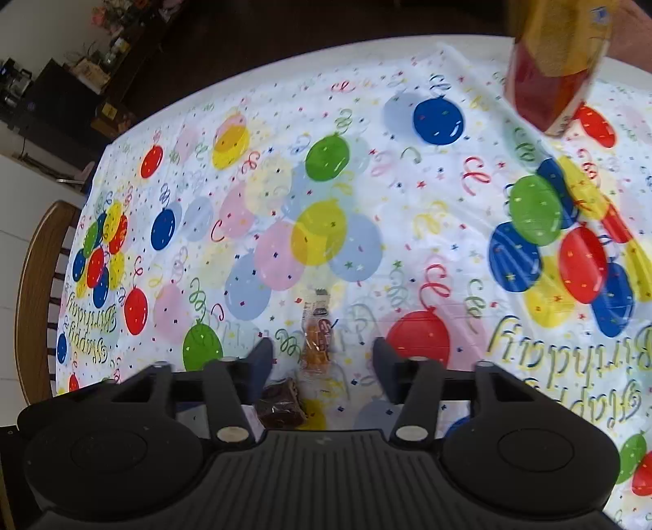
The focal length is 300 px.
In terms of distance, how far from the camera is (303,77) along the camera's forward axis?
26.9 cm

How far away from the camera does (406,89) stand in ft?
0.744

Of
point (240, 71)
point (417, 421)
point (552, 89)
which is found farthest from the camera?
point (240, 71)

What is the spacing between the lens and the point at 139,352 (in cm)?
25.5

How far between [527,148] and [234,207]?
243mm

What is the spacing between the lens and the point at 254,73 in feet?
0.975

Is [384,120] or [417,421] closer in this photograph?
[417,421]

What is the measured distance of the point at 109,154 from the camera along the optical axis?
1.225 ft

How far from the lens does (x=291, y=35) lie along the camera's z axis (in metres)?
1.376

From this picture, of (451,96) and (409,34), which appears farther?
(409,34)

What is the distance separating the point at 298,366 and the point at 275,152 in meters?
0.179

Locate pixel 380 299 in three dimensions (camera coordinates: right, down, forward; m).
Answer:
(0.038, 0.018, 0.196)

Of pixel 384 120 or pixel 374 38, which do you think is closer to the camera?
pixel 384 120

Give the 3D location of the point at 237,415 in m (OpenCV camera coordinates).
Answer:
(-0.020, 0.033, 0.063)

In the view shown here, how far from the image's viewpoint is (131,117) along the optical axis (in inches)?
66.49

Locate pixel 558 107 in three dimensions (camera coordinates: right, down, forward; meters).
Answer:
(0.168, -0.117, 0.144)

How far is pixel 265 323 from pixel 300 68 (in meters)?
0.263

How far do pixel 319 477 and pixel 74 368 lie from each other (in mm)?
427

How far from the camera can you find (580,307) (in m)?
0.147

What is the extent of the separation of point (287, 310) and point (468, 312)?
0.124 metres

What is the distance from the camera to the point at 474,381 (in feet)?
0.254

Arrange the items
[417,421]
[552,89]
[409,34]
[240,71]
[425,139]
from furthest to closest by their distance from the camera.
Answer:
[240,71]
[409,34]
[425,139]
[552,89]
[417,421]

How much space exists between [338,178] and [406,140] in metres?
0.061
